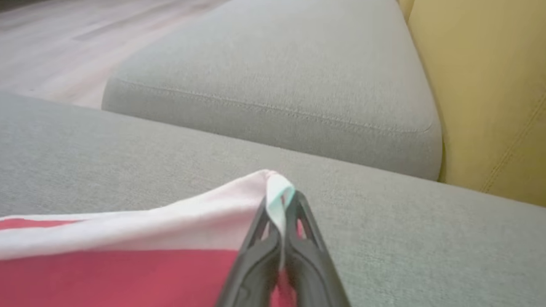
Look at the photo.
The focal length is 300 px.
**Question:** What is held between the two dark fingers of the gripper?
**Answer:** A fold of cloth is held between the gripper's fingers.

**Question:** Of the yellow backrest @ <532, 53> and the point at <126, 146>, which has the smaller depth?
**Answer:** the point at <126, 146>

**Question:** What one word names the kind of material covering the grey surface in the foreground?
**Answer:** Fabric

**Question:** What's the range from the camera to the point at <394, 2>?
**Answer:** 1.145 m

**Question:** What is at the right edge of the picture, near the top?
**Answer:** It is a yellow upholstered piece with a visible seam.

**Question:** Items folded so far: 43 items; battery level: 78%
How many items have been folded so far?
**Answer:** So far, 43 items have been folded.

